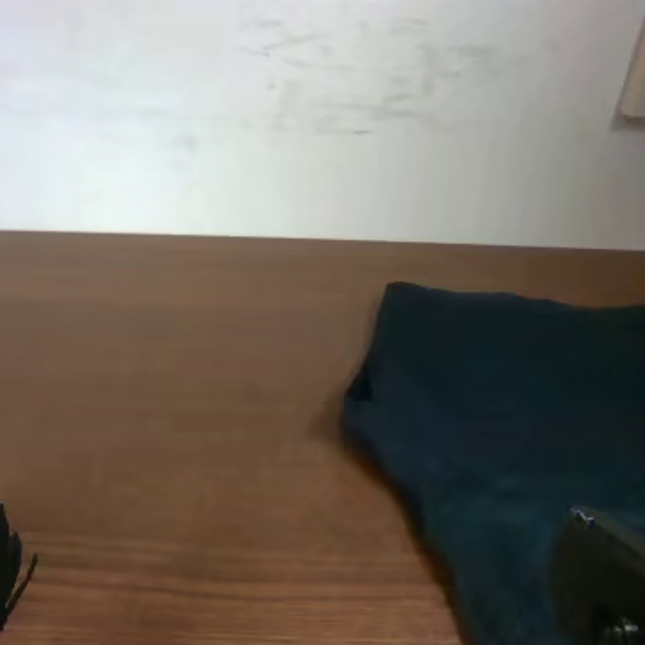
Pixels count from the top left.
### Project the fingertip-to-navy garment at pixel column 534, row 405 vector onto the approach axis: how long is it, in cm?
26.2 centimetres

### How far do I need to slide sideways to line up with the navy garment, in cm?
right: 16.9 centimetres

